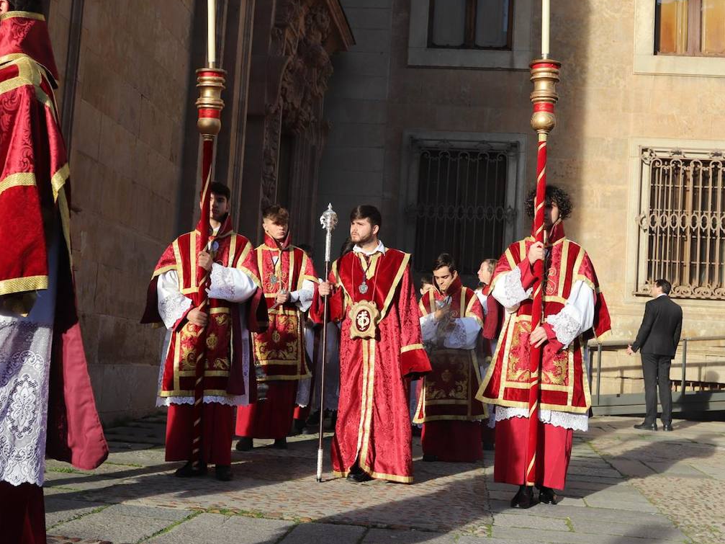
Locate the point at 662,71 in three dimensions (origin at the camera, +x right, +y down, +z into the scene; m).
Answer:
(5.13, -3.43, 17.22)

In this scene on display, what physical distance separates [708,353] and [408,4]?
7846 mm

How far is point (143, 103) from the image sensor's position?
33.2ft

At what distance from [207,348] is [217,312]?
27cm

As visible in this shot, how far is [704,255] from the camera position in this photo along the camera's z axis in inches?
669

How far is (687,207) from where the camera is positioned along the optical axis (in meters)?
17.1

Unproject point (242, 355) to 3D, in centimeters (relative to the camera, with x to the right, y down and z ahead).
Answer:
(-83, 57, 684)

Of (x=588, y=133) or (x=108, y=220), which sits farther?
(x=588, y=133)

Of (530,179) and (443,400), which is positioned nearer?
(443,400)

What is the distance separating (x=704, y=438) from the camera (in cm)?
1186

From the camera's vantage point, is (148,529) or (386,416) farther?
(386,416)

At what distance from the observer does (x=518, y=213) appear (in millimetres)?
17025

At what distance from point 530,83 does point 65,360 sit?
15.3 meters

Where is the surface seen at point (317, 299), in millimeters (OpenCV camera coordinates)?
(-329, 202, 7346)

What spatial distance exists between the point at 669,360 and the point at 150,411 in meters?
6.86

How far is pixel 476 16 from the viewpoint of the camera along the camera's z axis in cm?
1777

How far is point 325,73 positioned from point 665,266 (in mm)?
6544

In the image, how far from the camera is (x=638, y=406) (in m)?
15.5

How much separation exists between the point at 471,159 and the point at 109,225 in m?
9.24

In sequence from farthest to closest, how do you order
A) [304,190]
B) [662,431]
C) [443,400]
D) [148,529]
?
[304,190] → [662,431] → [443,400] → [148,529]

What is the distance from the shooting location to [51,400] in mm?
3222

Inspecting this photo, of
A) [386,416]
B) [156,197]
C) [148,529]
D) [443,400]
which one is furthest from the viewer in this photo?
[156,197]

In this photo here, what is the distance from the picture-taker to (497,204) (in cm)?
1722
